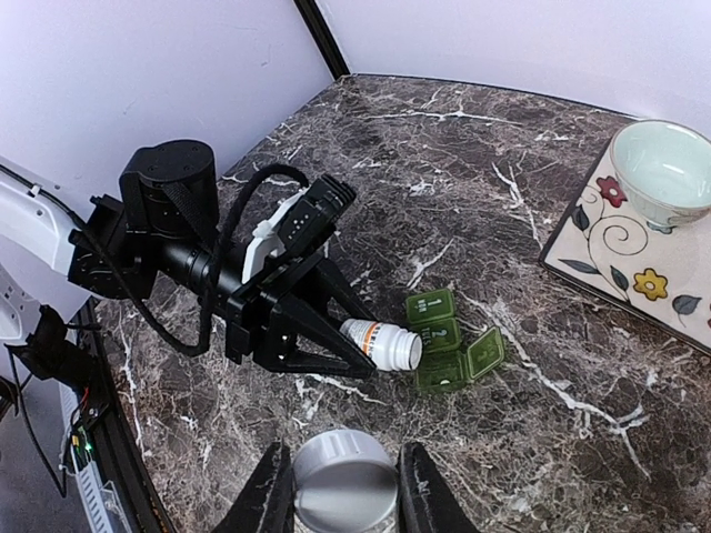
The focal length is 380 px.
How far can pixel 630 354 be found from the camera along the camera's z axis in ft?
0.772

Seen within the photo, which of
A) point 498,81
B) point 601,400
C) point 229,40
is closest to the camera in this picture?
point 601,400

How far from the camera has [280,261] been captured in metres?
0.269

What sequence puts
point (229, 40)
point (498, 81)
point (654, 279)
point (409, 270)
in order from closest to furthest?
point (654, 279)
point (409, 270)
point (498, 81)
point (229, 40)

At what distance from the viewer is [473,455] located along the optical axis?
24.7 cm

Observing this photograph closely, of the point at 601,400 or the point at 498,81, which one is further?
the point at 498,81

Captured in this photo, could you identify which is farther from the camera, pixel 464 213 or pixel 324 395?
pixel 464 213

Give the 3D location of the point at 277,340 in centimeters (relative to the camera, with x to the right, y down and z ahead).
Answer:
(-4.6, 5.0, 25.5)

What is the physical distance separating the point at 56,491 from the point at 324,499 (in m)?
0.567

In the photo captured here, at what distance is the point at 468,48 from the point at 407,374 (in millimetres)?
515

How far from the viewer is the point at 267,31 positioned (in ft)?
2.184

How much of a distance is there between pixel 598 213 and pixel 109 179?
733 mm

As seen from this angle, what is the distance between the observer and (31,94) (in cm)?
43.7

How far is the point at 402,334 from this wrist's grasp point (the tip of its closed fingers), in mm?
161

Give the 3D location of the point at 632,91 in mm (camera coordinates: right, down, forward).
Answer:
(381, -233, 367)

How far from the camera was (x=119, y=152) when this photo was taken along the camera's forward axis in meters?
0.583

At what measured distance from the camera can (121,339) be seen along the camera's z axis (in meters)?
0.510

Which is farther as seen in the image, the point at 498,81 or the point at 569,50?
the point at 498,81

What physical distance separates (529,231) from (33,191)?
1.468ft

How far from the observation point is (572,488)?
0.201 metres

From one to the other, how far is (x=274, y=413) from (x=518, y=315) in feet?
0.777

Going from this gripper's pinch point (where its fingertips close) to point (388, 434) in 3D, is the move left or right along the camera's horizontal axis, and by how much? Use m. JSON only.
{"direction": "right", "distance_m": 0.034}

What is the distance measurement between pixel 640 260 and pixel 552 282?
8.7 cm

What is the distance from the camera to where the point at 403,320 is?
344 millimetres

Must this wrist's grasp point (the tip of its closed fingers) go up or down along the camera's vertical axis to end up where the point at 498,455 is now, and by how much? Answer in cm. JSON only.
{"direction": "down", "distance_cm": 8.6}

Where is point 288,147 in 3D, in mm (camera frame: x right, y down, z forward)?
(-100, -211, 643)

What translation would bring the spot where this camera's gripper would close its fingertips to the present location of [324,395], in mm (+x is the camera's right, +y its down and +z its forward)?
(-18, 63, 235)
